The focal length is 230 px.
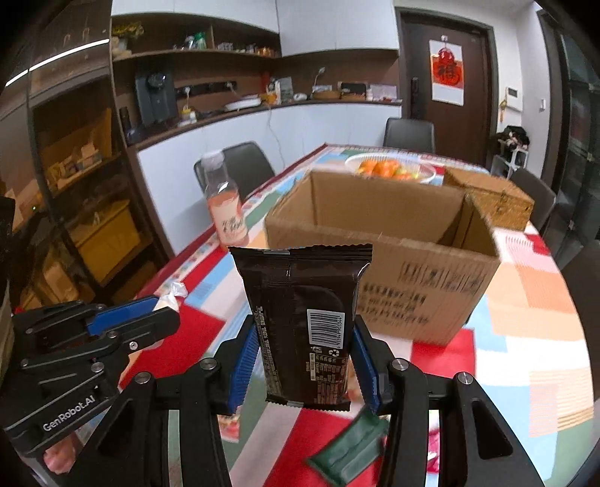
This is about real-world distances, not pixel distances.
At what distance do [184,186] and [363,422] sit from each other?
111.6 cm

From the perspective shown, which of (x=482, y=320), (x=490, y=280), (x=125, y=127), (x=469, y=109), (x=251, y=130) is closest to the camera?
(x=490, y=280)

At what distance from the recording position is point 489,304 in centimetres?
27.7

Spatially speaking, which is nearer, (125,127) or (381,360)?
(381,360)

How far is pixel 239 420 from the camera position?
0.202 metres

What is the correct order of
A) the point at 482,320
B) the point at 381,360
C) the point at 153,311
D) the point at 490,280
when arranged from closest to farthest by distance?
the point at 381,360 < the point at 153,311 < the point at 490,280 < the point at 482,320

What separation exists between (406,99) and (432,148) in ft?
2.467

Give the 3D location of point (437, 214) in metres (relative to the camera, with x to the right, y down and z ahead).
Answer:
(0.188, -0.062, 0.281)

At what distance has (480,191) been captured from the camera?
1.321 ft

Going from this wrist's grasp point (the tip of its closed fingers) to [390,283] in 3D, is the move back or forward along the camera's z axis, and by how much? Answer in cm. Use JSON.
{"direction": "forward", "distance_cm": 7.9}

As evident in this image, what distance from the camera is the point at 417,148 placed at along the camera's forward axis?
1368 millimetres

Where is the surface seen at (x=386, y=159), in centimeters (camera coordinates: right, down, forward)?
(27.1, -32.3, 66.9)

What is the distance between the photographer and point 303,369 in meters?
0.115

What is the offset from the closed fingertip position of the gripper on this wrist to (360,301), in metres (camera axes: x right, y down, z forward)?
(0.061, 0.010, 0.112)

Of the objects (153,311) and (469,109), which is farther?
(469,109)

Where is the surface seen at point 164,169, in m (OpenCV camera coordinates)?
(-0.611, -0.387, 0.827)

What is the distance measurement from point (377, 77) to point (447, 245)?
209.5 centimetres

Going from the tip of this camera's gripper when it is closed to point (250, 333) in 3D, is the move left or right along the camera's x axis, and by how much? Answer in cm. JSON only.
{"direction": "left", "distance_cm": 2.6}

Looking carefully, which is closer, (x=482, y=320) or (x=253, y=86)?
(x=482, y=320)

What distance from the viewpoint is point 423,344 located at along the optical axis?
0.829ft

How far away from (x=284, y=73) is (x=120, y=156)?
6.288 ft

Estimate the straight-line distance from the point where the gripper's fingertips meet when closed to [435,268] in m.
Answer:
0.125

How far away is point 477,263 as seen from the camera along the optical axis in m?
0.154

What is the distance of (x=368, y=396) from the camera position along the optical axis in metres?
0.071

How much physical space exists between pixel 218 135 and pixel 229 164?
1.220 ft

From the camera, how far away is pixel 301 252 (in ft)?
0.323

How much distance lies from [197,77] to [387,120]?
145.5cm
